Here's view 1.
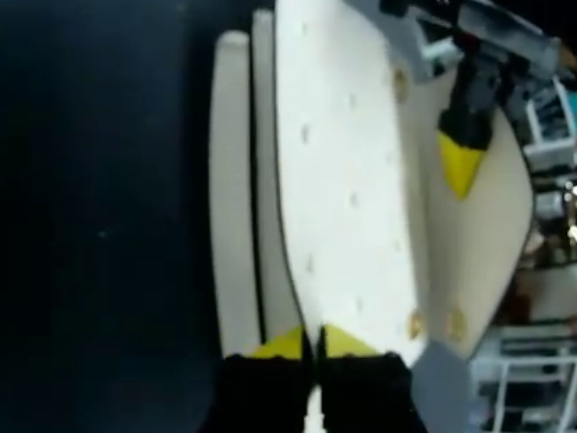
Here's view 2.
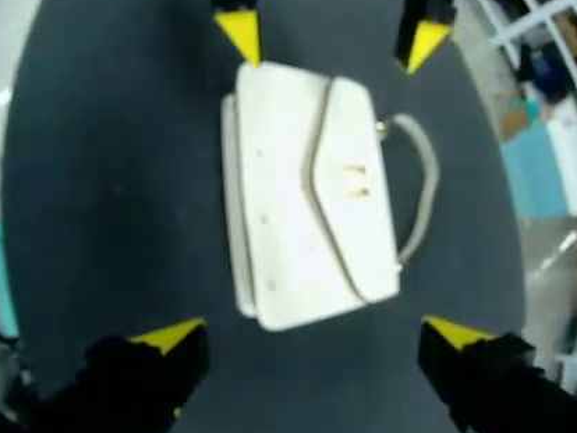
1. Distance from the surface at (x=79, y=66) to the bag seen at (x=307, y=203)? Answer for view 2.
Around 26.6 cm.
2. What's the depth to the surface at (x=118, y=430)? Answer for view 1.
About 8.9 cm from the camera.
